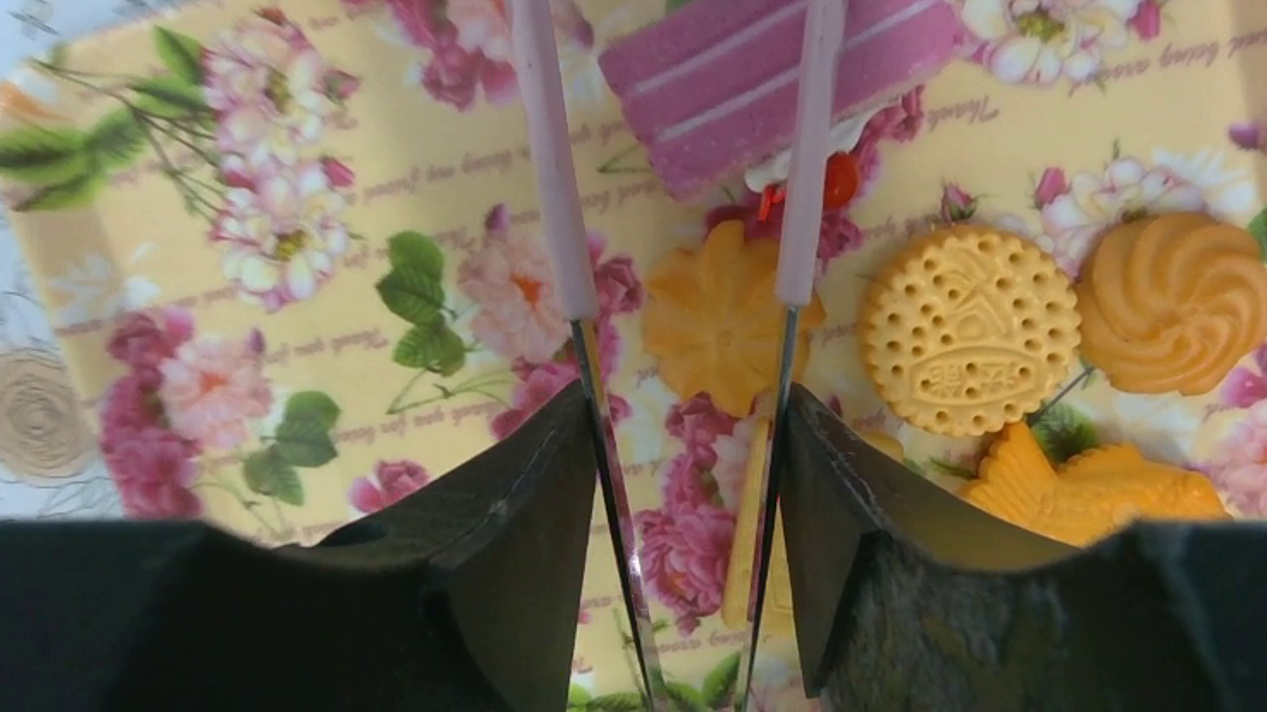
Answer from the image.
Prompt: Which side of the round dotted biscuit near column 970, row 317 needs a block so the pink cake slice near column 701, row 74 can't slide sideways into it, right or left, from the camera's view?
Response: left

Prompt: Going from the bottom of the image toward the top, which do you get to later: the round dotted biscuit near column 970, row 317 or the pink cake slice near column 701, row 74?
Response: the pink cake slice

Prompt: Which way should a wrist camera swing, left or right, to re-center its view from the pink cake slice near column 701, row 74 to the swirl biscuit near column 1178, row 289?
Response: right

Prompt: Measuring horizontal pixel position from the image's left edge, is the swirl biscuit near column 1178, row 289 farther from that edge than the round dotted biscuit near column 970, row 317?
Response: yes

